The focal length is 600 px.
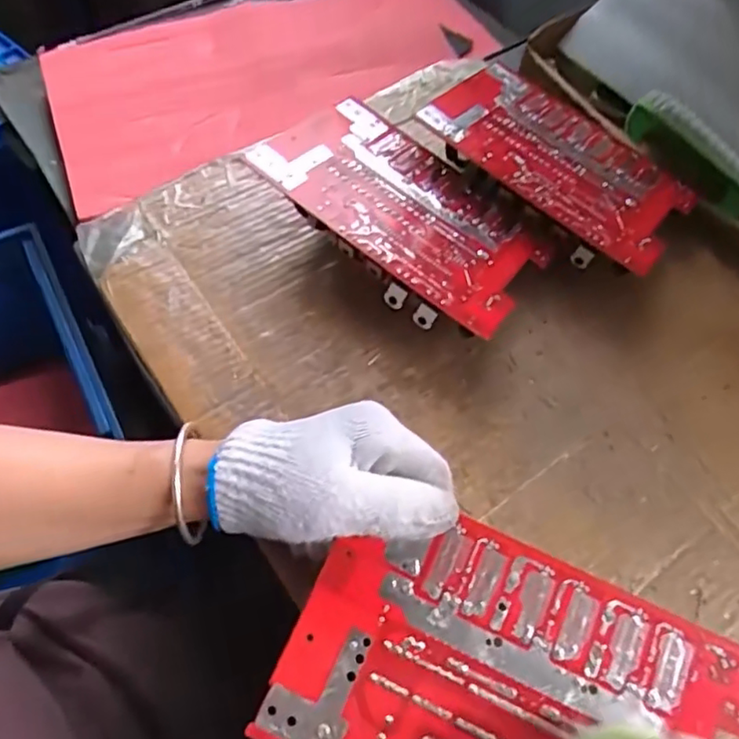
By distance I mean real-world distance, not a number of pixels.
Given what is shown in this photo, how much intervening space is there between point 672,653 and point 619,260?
0.241 meters

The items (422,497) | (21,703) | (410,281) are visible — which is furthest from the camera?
(410,281)

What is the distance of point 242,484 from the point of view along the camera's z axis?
288 millimetres

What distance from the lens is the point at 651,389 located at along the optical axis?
40.0 cm

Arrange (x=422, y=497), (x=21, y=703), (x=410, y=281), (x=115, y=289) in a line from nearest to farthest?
1. (x=21, y=703)
2. (x=422, y=497)
3. (x=410, y=281)
4. (x=115, y=289)

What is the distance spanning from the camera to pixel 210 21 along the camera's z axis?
0.677m

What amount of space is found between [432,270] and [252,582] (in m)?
0.259

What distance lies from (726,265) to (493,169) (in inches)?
7.43

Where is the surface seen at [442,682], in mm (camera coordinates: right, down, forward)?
(33, 142, 271)

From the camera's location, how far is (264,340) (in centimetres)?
40.4

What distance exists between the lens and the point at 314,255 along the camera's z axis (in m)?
0.443

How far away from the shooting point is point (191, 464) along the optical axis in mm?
303

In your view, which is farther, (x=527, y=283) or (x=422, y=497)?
(x=527, y=283)

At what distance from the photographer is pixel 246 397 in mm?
385

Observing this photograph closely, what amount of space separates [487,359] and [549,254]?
0.091 meters

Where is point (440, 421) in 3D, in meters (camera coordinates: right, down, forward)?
(0.046, 0.033, 0.384)

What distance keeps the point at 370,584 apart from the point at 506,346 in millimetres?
191

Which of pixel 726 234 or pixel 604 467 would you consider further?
pixel 726 234

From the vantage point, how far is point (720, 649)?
10.79 inches

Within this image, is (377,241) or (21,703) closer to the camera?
(21,703)

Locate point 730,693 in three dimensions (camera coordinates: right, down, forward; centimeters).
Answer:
(16.2, 14.5, 26.9)

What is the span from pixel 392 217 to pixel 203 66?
0.414 metres

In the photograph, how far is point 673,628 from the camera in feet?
0.910
